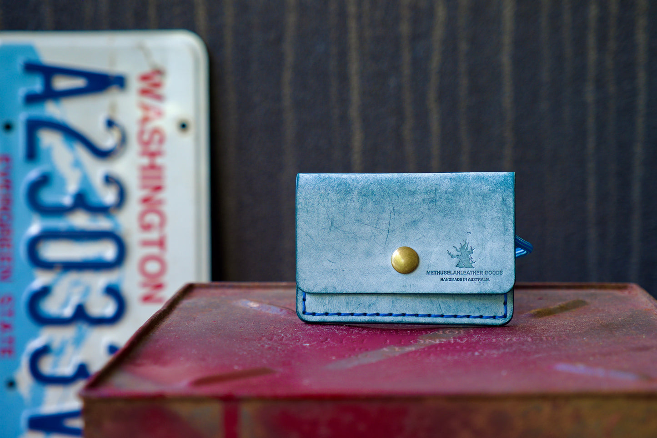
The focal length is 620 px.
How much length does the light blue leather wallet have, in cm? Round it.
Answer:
roughly 11 cm
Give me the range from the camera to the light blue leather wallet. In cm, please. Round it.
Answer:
roughly 29 cm
